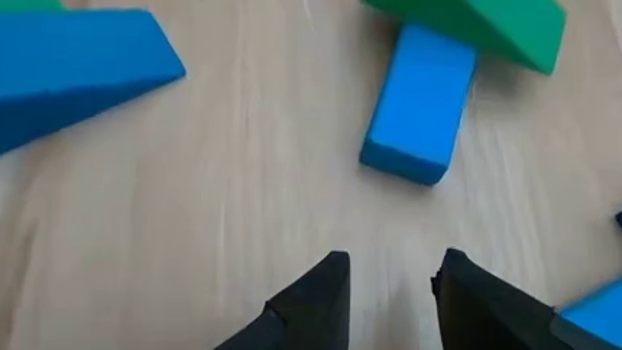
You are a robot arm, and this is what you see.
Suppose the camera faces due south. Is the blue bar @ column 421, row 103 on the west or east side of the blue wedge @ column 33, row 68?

west

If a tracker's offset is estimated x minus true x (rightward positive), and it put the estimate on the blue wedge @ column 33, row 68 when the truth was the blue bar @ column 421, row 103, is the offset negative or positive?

negative

